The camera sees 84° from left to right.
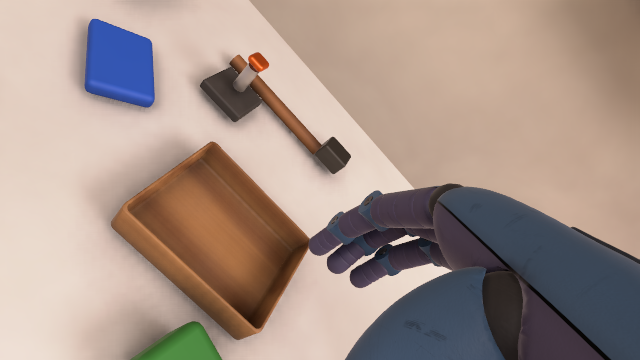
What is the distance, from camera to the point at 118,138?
12.97 inches

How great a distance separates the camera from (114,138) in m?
0.33

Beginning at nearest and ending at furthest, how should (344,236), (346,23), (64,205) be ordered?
(344,236), (64,205), (346,23)

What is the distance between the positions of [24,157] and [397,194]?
285 millimetres

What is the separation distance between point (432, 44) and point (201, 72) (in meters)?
0.71

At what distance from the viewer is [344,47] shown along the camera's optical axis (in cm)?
103.6

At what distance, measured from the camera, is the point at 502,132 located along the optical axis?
1.00 m

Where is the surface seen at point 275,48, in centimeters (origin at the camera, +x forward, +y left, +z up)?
(59.2, 7.5, 22.0)

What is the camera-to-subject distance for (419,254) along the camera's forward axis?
0.642 ft

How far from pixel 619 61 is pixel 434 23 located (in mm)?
432

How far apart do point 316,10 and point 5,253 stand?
37.81 inches

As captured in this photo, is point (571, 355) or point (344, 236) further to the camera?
point (344, 236)

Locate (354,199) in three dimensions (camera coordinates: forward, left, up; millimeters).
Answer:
(535, -52, -30)

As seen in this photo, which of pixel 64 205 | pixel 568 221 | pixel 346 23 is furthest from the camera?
pixel 568 221

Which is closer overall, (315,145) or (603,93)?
(315,145)

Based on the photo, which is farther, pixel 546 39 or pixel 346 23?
pixel 346 23

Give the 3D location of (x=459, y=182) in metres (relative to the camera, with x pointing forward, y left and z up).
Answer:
(1.126, -0.444, -0.008)

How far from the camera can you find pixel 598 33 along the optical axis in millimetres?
811

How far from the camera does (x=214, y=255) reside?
334mm

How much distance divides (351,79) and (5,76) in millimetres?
892

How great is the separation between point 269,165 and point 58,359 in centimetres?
27.7

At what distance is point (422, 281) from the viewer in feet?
1.81

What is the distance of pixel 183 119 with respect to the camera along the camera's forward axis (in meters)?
0.39
